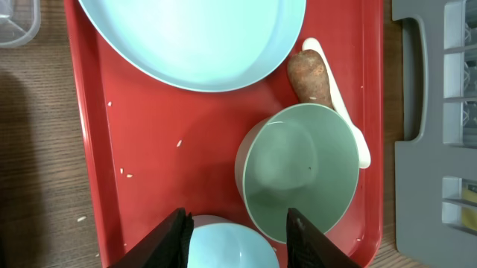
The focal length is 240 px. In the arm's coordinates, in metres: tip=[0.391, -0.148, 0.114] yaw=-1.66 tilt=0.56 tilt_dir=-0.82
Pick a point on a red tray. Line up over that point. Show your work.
Red tray: at (186, 149)
Going straight down, the gripper lands at: (183, 167)
Error right in the picture ≈ 0.003 m
Error up in the picture ≈ 0.015 m
Picture right, in the arm's axes = (cos(yaw), sin(yaw)) = (cos(-1.66), sin(-1.66)) = (-0.089, -0.996)
Picture up, in the arm's axes = (-sin(yaw), cos(yaw)) = (0.996, -0.089)
Move = error right × picture right + error up × picture up = 0.003 × (-0.089, -0.996) + 0.015 × (0.996, -0.089) = (0.015, -0.004) m
Target = tip + move = (0.391, -0.148) + (0.015, -0.004) = (0.406, -0.152) m
Length of the move = √(0.015² + (-0.004)²) = 0.016 m
Lined up to begin with (within 0.02 m)? 0.016 < 0.02, so yes
